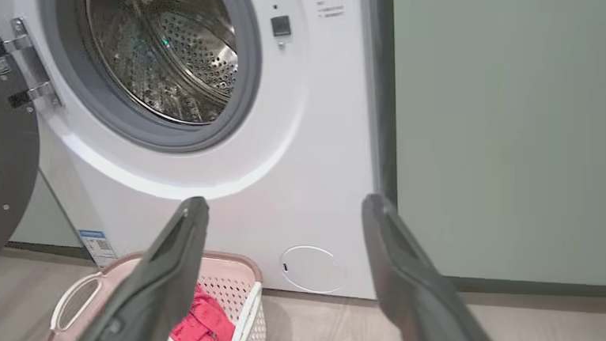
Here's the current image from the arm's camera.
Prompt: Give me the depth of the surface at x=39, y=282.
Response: The camera is separated from the surface at x=39, y=282 by 90.0 cm.

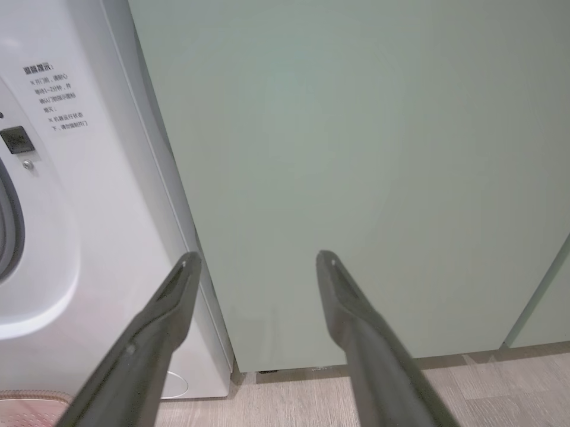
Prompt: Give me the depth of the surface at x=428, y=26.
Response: The camera is separated from the surface at x=428, y=26 by 22.7 cm.

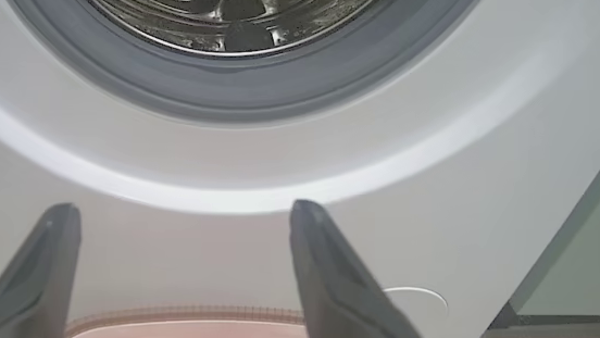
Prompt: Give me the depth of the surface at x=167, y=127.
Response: The camera is separated from the surface at x=167, y=127 by 40.7 cm.

